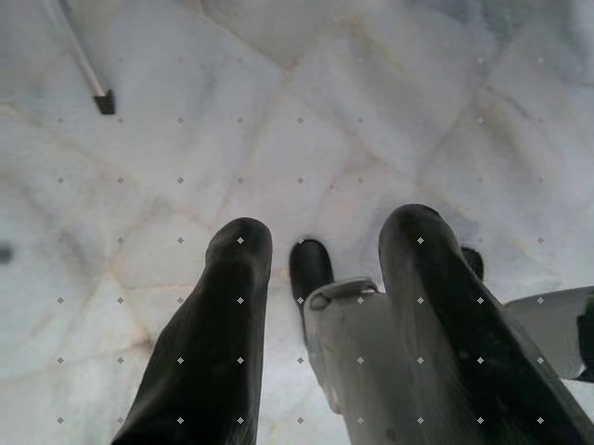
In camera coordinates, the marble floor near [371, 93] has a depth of sixty-one centimetres.
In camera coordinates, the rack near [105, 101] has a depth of fifty-seven centimetres.
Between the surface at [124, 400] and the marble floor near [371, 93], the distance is sixty-six centimetres.
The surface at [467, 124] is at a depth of sixty-two centimetres.
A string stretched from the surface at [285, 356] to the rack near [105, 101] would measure fifty centimetres.
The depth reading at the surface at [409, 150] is sixty-two centimetres.
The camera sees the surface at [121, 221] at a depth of sixty centimetres.
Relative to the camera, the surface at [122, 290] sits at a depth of sixty-one centimetres.
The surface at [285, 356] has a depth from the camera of sixty-three centimetres.
